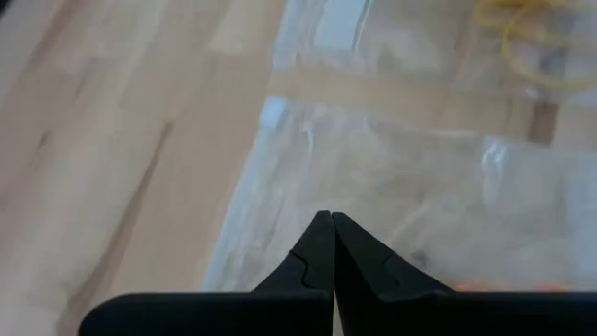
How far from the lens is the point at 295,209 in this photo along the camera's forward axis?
138 millimetres

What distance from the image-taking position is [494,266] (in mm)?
115

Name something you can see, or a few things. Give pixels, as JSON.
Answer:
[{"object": "yellow bands", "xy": [534, 44]}, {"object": "clear bag", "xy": [398, 180]}]

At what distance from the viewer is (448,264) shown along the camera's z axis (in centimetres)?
11.9

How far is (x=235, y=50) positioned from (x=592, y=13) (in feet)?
0.553

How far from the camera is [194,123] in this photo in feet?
0.538

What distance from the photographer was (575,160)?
121 millimetres

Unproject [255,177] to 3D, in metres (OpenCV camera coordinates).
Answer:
(-0.020, 0.005, 0.147)

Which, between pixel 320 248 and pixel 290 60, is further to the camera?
pixel 290 60

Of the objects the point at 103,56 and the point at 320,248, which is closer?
the point at 320,248

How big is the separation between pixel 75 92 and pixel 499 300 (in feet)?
0.748

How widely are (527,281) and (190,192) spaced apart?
14.4cm

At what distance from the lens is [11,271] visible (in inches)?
6.26

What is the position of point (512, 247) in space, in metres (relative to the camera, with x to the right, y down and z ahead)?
(0.081, 0.030, 0.116)

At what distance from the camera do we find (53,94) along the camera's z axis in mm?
193

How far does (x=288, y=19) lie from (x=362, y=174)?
0.097 metres

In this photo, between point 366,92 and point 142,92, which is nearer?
point 366,92

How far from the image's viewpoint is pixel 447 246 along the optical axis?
4.74 inches
